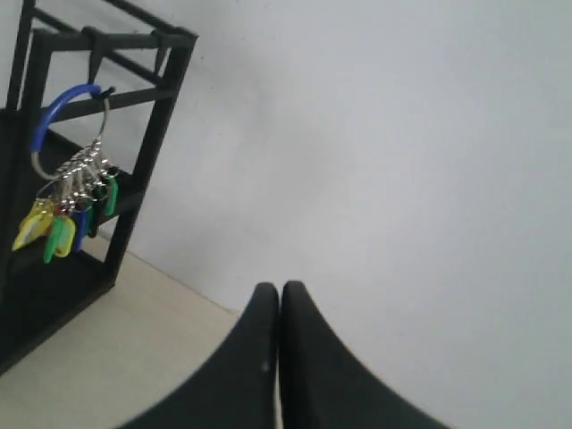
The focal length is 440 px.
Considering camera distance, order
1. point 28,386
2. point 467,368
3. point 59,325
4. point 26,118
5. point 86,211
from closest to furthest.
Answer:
point 26,118, point 86,211, point 28,386, point 59,325, point 467,368

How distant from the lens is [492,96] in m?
0.504

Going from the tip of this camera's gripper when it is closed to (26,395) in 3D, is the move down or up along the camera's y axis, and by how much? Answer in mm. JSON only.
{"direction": "down", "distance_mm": 188}

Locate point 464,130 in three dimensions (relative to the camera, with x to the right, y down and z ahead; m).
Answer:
(0.213, -0.078, 0.525)

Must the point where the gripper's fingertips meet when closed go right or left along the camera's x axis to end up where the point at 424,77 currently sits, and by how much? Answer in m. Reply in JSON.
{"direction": "right", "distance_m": 0.164}

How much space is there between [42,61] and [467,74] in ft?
1.398

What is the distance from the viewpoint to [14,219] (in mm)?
388

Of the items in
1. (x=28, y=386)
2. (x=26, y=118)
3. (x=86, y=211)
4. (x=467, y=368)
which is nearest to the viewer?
(x=26, y=118)

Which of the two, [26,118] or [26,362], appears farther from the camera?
[26,362]

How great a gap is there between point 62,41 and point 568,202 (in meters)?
0.542

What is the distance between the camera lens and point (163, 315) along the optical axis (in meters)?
0.666

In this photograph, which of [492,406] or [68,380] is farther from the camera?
[492,406]

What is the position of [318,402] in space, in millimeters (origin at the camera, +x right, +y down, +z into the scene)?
(5, 30, 65)

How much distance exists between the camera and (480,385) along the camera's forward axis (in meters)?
0.633

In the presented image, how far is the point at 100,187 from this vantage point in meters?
0.448

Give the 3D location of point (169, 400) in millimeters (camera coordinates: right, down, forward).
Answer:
(-18, 31, 68)

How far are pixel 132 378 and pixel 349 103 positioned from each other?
0.440 meters

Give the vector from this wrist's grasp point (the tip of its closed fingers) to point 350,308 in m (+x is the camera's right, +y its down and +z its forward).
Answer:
(0.099, 0.134, 0.534)

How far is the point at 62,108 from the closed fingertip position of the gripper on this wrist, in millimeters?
320

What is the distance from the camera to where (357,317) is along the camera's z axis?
0.656 m

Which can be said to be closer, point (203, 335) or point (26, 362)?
point (26, 362)

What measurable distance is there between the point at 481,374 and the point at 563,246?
0.219 meters

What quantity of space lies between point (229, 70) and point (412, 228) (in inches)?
12.66

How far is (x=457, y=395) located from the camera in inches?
25.59

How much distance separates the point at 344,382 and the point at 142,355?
1.923ft

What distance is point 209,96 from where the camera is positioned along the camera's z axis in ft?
1.999

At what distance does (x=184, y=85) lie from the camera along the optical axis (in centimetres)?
61.6
